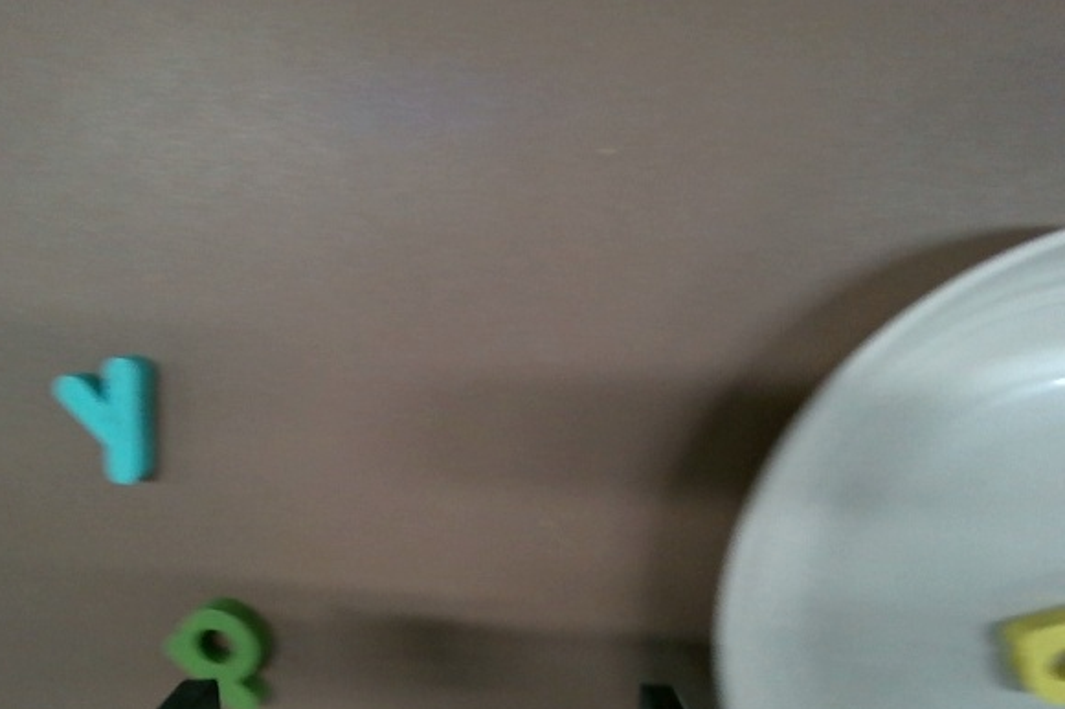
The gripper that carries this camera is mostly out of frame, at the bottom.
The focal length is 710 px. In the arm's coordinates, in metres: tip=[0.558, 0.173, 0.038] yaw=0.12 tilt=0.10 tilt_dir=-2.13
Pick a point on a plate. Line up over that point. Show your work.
Plate: at (900, 531)
Where the gripper would land: (452, 619)
Error right in the picture ≈ 0.120 m
Error up in the picture ≈ 0.030 m
Picture right, in the arm's axes = (cos(yaw), sin(yaw)) = (cos(0.12), sin(0.12)) = (0.993, 0.120)
Picture up, in the arm's axes = (-sin(yaw), cos(yaw)) = (-0.120, 0.993)
Move = error right × picture right + error up × picture up = 0.120 × (0.993, 0.120) + 0.030 × (-0.120, 0.993) = (0.116, 0.044) m
New position = tip + move = (0.558, 0.173) + (0.116, 0.044) = (0.674, 0.217) m
Distance to move = √(0.116² + 0.044²) = 0.124 m
Lined up to begin with (within 0.02 m)? 0.124 ≥ 0.02, so no
